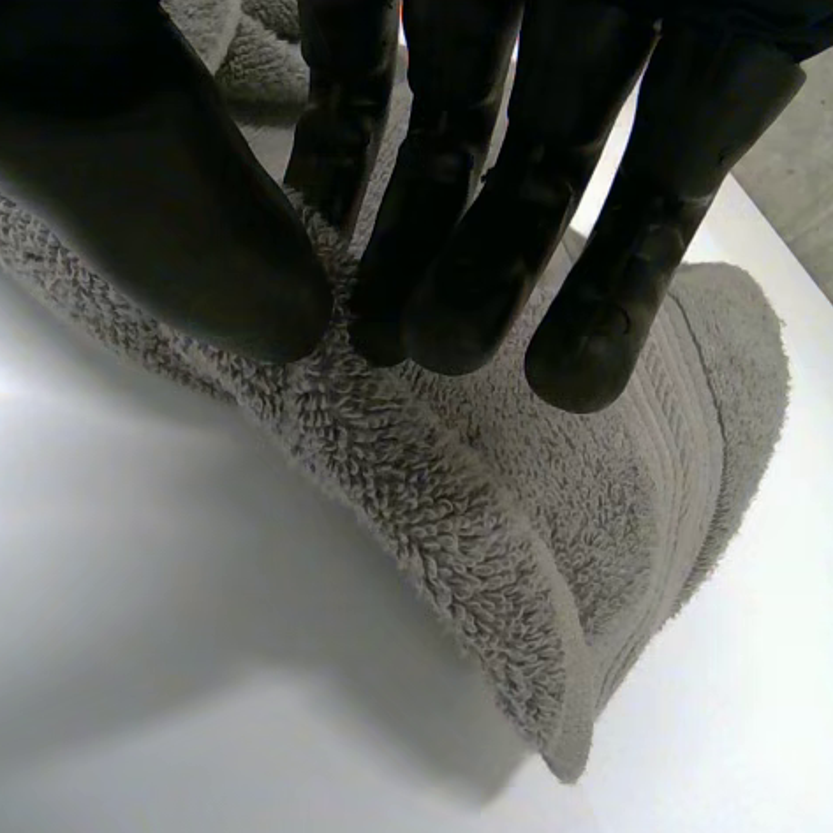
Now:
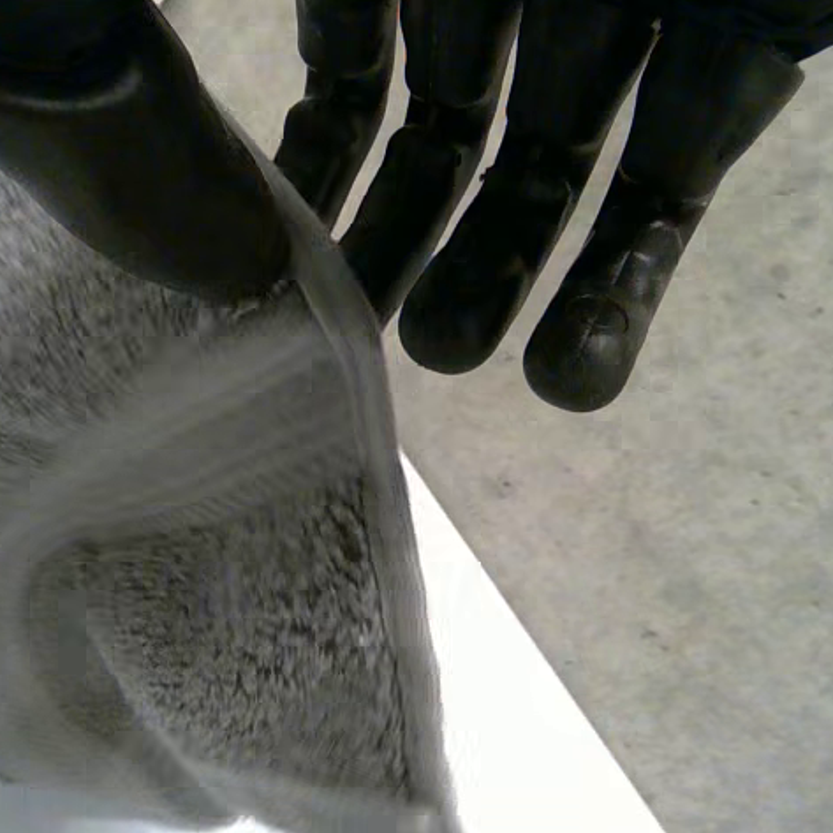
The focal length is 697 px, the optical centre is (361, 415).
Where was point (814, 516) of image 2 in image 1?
out of view
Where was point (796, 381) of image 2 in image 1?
out of view
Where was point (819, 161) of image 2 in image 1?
out of view
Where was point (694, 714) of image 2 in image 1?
out of view
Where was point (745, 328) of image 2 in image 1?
out of view
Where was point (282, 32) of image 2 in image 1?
out of view
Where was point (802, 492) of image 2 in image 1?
out of view
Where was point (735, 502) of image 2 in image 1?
out of view
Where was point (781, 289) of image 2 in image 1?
out of view
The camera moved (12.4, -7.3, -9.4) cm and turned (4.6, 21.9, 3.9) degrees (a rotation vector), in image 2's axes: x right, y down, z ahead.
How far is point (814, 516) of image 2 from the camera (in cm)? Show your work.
In image 1: out of view, so can't triangulate
Estimated depth ≈ 60.9 cm
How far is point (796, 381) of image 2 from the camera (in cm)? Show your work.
In image 1: out of view, so can't triangulate
Estimated depth ≈ 61.0 cm
